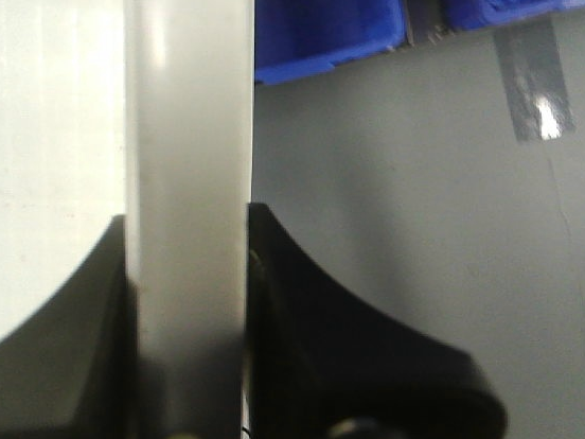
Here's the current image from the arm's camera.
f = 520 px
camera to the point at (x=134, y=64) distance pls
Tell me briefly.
Looks like 8.3 centimetres.
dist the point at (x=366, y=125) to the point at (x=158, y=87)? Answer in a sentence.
They're about 94.5 centimetres apart.
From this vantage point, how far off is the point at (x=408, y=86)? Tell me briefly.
Roughly 105.9 centimetres.
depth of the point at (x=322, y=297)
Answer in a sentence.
The depth is 8.2 centimetres.
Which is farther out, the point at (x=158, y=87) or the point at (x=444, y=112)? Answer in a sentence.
I'd go with the point at (x=444, y=112).
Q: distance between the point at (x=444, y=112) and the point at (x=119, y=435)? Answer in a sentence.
My estimate is 103.4 centimetres.
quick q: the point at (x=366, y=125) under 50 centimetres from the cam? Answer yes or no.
no
